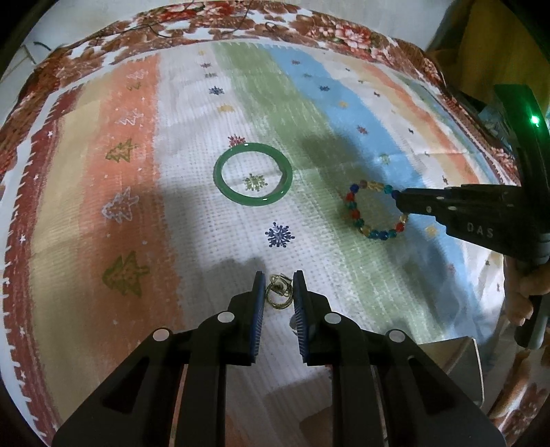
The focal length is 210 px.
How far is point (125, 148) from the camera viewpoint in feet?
0.583

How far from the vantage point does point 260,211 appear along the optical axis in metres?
0.182

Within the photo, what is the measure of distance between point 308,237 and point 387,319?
110 millimetres

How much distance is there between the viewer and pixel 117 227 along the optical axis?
0.476 feet

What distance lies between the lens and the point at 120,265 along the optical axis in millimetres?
133

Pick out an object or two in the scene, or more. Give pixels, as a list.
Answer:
- bracelet (373, 210)
- green bangle (252, 174)
- small gold ring (277, 297)

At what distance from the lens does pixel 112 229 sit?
143 millimetres

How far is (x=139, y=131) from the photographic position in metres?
0.191

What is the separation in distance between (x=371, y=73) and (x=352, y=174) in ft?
1.559

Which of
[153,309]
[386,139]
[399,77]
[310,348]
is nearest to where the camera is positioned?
[310,348]

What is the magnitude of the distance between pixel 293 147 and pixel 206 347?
217mm

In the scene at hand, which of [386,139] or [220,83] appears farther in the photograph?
[386,139]

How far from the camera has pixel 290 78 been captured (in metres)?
0.308

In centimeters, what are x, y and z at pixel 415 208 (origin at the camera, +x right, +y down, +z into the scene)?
(11.8, -1.6, 15.4)

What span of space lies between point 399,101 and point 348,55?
0.878 feet

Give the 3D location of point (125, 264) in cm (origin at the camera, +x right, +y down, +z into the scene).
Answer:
(-12.3, 3.0, 13.5)

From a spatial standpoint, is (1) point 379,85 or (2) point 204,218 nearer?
(2) point 204,218

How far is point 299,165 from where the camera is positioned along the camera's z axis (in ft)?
0.712
